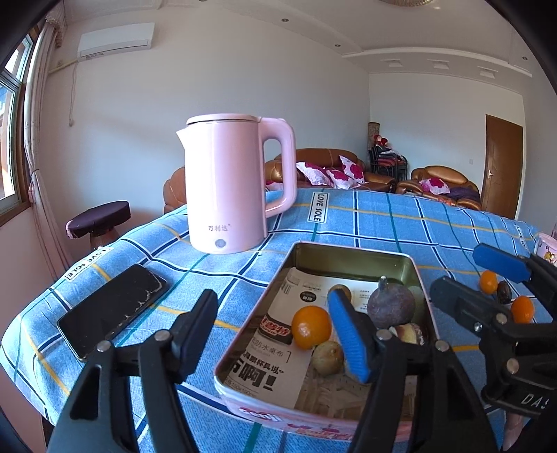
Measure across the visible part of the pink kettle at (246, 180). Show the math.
True size ~ 17.9 cm
Opposite edges: (186, 188), (296, 174)
Size in pixels = sqrt((296 - 186)**2 + (188 - 174)**2) = 111 px
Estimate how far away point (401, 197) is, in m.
0.422
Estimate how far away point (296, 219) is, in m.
0.416
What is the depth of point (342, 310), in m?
0.098
